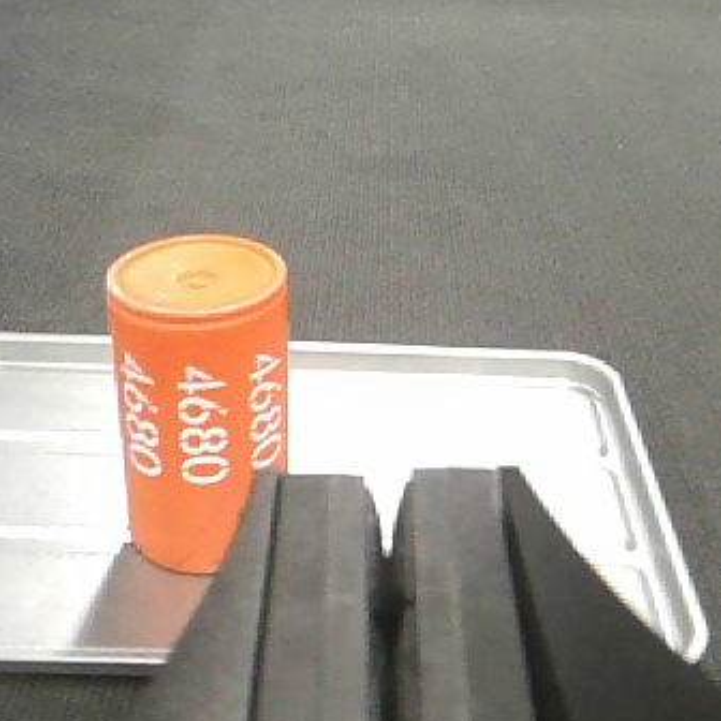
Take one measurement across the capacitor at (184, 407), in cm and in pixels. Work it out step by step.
True size ≈ 4.4 cm
Opposite edges: (120, 412), (287, 399)
Size in the image = √((287 - 120)² + (412 - 399)²) = 168 px
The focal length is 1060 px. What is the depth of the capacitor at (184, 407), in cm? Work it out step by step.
Depth = focal length · true size / size in the image = 1060 · 4.4 / 168 = 27.8 cm
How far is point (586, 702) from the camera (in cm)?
7.4
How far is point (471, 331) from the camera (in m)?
0.42
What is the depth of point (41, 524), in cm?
30.9
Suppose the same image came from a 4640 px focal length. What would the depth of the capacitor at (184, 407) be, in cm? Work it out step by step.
Depth = focal length · true size / size in the image = 4640 · 4.4 / 168 = 121.5 cm
